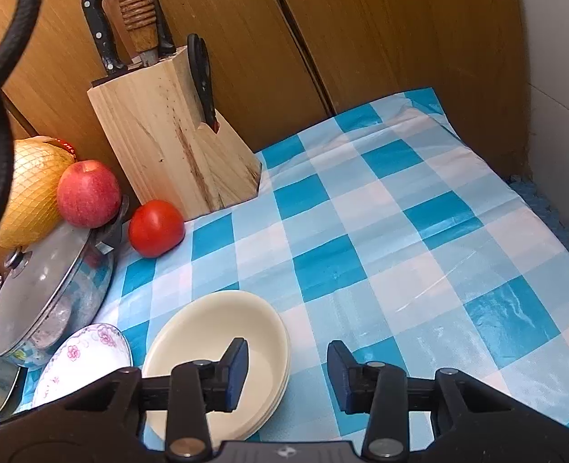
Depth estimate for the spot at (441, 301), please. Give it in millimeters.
222 millimeters
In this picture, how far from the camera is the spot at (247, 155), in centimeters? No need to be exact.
43 centimeters
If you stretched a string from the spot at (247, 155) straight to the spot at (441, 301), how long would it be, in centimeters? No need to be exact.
30 centimeters
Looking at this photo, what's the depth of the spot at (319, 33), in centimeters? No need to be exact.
38 centimeters
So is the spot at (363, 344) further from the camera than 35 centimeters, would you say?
no
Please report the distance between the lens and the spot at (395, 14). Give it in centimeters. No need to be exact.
36 centimeters
